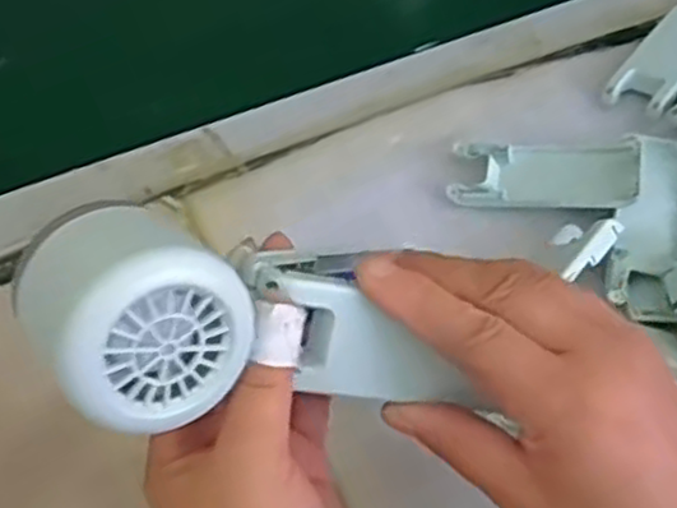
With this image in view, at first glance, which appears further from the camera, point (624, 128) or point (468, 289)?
point (624, 128)

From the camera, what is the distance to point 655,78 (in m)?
0.51

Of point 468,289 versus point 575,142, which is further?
point 575,142

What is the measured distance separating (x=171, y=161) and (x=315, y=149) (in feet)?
0.28

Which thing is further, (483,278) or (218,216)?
(218,216)

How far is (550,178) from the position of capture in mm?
470

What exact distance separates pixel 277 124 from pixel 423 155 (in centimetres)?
10.1

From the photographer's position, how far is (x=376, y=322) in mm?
282

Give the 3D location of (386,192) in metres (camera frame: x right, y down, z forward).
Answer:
(0.027, -0.035, 0.484)

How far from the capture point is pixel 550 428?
0.25 meters

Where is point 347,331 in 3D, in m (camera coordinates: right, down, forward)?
(0.003, 0.025, 0.283)

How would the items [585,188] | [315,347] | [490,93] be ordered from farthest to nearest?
[490,93] > [585,188] > [315,347]

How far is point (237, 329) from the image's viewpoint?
26.1cm

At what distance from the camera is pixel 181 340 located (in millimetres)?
251

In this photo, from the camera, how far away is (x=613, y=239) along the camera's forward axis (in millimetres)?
428

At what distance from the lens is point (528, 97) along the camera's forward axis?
522 mm

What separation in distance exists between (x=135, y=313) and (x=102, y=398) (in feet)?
0.09

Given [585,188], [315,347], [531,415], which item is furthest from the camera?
[585,188]

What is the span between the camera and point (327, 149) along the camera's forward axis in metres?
0.51

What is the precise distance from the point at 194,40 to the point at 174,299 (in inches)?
25.91

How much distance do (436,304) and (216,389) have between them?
72mm

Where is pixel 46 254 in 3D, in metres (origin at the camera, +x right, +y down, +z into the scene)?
(-0.086, 0.000, 0.264)

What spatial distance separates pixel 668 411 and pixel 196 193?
300 mm
